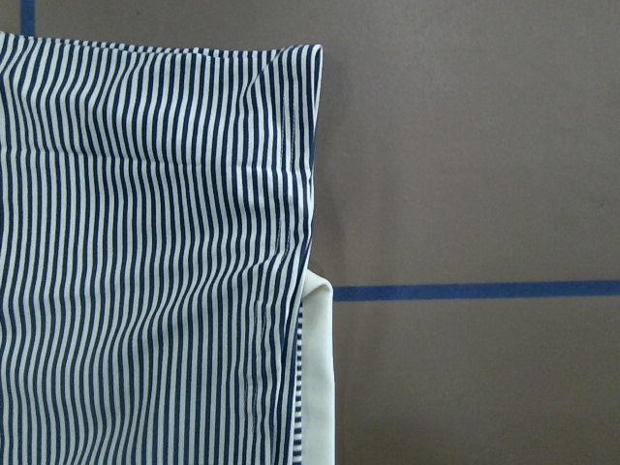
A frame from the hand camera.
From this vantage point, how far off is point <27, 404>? 27.5cm, roughly.
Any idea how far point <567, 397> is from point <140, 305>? About 26.8cm apart.
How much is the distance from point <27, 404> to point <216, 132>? 20.4cm or so.
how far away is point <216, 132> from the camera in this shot The depth is 27.0cm.
